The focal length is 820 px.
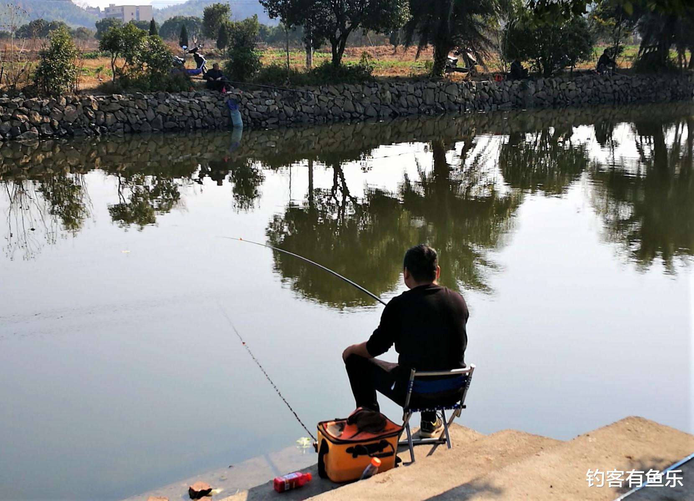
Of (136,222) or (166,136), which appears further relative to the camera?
(166,136)

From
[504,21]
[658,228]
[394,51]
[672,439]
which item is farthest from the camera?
[394,51]

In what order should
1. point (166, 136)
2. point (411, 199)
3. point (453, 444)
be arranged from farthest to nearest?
point (166, 136) → point (411, 199) → point (453, 444)

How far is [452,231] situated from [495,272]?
176 cm

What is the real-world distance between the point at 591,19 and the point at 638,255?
20.7 metres

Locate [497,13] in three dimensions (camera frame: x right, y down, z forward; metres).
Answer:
(4.41, -6.95, 23.91)

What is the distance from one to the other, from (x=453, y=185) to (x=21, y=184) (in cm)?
643

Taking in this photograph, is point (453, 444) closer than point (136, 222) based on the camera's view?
Yes

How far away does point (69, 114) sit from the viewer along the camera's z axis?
18.8 metres

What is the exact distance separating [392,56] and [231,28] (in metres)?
7.04

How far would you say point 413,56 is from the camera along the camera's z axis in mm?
33875

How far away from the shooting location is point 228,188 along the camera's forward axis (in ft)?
39.4

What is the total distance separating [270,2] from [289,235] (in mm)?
15905

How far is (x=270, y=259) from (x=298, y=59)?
71.8 feet

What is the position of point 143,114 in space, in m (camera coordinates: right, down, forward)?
(-4.83, -3.25, 19.45)

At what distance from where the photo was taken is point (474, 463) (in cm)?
324

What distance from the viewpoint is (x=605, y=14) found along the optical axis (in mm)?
29188

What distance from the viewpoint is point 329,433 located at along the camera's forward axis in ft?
11.1

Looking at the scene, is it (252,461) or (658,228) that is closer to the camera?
(252,461)

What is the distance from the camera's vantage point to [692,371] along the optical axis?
4.91m

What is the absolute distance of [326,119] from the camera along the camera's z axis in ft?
71.8

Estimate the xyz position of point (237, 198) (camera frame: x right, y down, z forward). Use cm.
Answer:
(-151, -72, 1125)

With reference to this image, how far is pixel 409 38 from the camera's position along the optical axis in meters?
25.2
